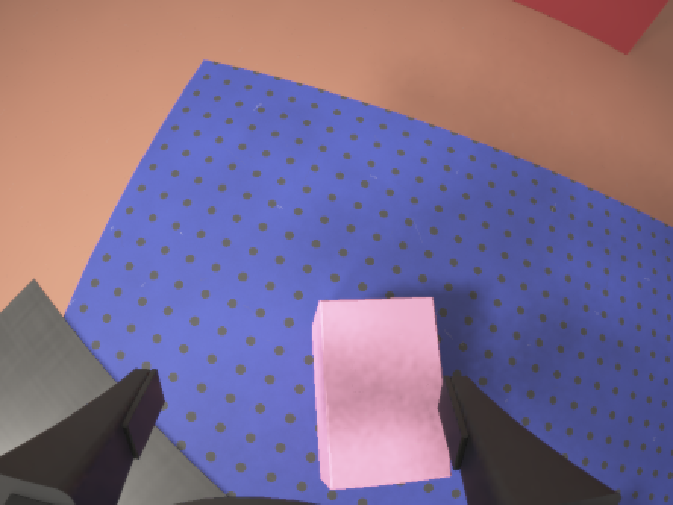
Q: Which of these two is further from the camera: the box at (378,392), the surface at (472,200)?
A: surface at (472,200)
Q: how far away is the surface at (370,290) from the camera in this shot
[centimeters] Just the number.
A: 25.0
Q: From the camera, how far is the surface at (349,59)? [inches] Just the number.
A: 44.6
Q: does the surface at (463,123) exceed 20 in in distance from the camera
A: yes
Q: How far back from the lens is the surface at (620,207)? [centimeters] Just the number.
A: 29.8
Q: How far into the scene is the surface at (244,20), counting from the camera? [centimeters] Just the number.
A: 115.4
